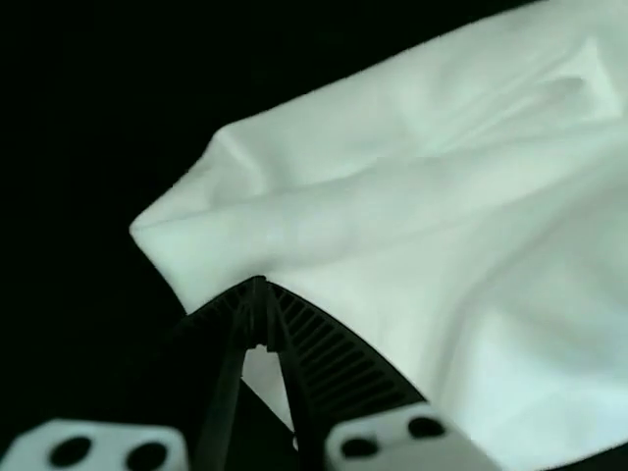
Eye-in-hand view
In this image, the depth of the spot at pixel (560, 178) is roughly 14.6 cm.
The spot at pixel (560, 178) and the spot at pixel (611, 232) sit about 2.6 cm from each other.
The spot at pixel (380, 158) has a depth from the camera of 14.0 cm.
The front-to-back separation from the spot at pixel (91, 442) back to the spot at pixel (626, 141) is 6.1 cm.
The spot at pixel (24, 343) sits 16.6 cm from the camera.
From the lens, the spot at pixel (277, 167) is about 14.0 cm away.
